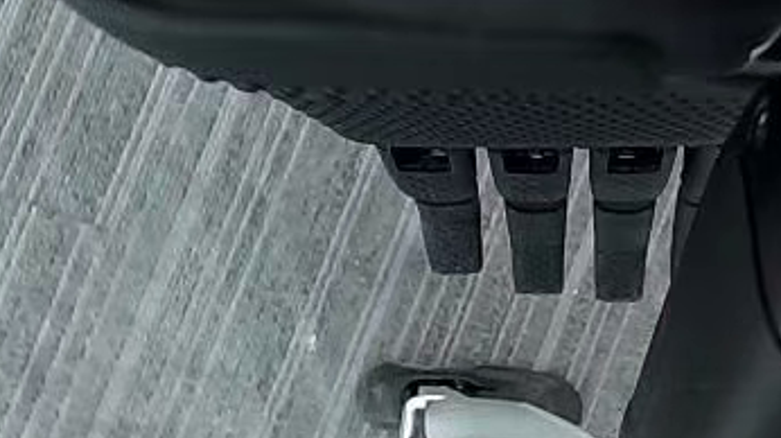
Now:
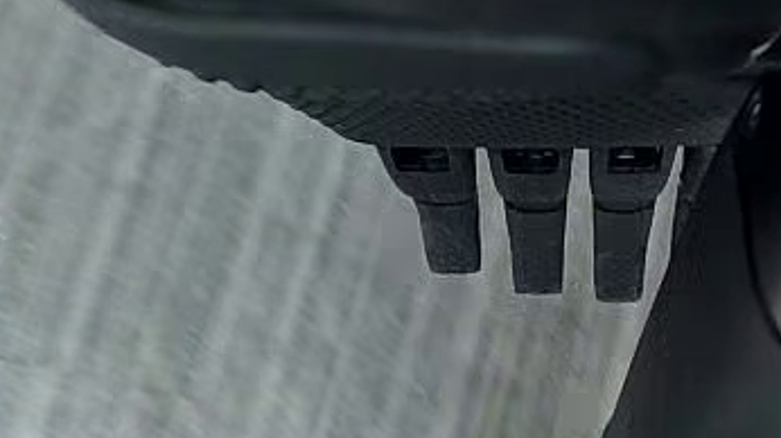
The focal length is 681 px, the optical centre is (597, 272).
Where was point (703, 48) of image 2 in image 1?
on the gripper
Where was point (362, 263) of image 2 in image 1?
hidden
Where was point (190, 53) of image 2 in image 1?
on the gripper
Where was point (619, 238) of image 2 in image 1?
on the gripper
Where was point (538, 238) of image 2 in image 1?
on the gripper
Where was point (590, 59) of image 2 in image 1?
on the gripper
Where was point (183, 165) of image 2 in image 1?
out of view
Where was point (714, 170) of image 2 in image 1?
on the gripper
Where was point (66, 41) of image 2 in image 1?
out of view
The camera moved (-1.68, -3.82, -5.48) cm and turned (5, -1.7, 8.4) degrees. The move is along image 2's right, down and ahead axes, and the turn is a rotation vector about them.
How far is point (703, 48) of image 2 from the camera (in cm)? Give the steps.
In image 1: it moves with the camera, so can't triangulate
Depth by eye ≈ 6.2 cm
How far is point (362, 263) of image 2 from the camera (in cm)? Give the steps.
In image 1: hidden, so can't triangulate
Depth by eye ≈ 61.1 cm
